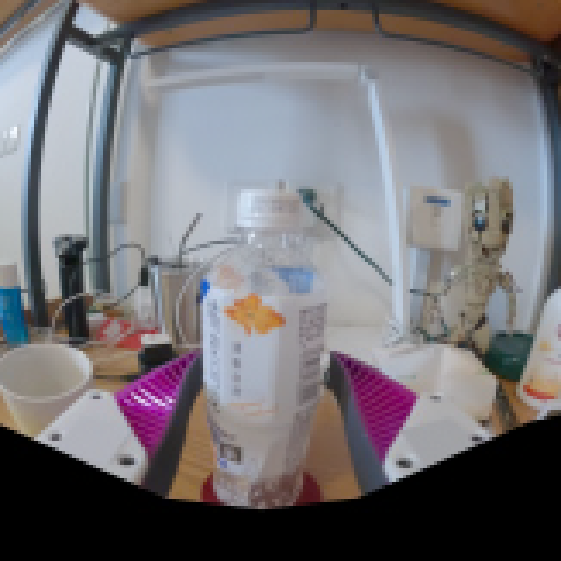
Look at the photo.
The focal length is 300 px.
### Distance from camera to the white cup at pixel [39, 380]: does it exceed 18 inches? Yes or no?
no

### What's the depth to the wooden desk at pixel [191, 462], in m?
Looks like 0.209 meters.

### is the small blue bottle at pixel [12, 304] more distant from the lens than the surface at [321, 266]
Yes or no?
no

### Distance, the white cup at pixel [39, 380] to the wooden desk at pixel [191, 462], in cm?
Just about 15.1 centimeters.

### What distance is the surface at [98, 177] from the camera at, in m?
0.457 meters from the camera.

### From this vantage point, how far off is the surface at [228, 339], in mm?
Depth: 104 millimeters.

